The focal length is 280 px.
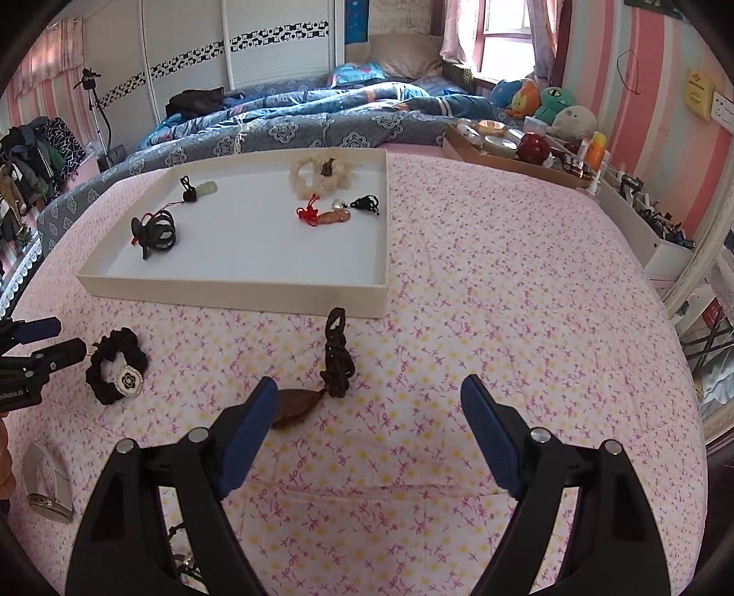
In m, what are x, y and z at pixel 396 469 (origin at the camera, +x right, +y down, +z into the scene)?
(0.016, 0.092, 0.135)

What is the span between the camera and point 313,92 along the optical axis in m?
1.20

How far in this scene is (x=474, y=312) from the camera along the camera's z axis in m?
0.20

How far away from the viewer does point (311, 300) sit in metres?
0.19

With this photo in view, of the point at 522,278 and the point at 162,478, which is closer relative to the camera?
the point at 162,478

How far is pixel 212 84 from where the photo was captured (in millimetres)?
1763

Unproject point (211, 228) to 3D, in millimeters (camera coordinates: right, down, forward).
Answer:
(-170, -79, 268)

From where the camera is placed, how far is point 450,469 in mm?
134

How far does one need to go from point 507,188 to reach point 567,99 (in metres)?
0.88

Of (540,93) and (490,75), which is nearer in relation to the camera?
(540,93)

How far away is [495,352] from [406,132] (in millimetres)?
661

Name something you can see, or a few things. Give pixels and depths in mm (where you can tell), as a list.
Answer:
- black scrunchie (114, 366)
- cream bead bracelet (320, 175)
- red knot pendant (327, 216): 266 mm
- cream tray (230, 289): 180 mm
- brown cord pendant (337, 369)
- green pendant (202, 189): 311 mm

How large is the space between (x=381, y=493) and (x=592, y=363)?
0.19 metres

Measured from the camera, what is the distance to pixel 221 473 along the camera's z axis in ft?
0.19

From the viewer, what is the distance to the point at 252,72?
176.4 centimetres

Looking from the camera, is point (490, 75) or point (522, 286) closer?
point (522, 286)

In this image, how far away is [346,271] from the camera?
0.746 feet

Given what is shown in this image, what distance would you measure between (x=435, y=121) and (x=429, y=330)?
2.244ft
